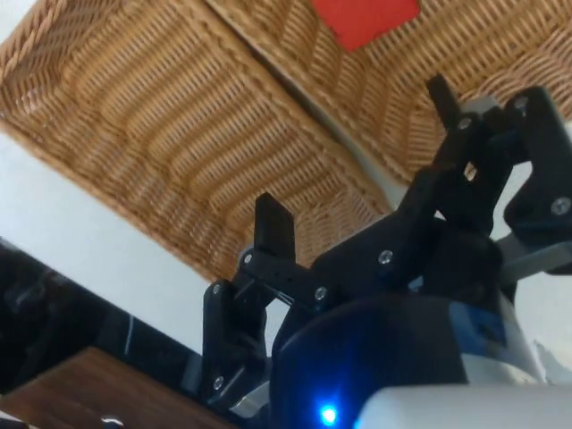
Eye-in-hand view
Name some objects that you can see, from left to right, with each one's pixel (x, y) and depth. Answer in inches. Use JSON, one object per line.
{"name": "brown wooden board", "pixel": [91, 385], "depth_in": 36.3}
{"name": "brown wicker basket", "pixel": [157, 109], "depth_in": 17.4}
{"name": "brown wicker basket", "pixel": [375, 95], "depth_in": 14.9}

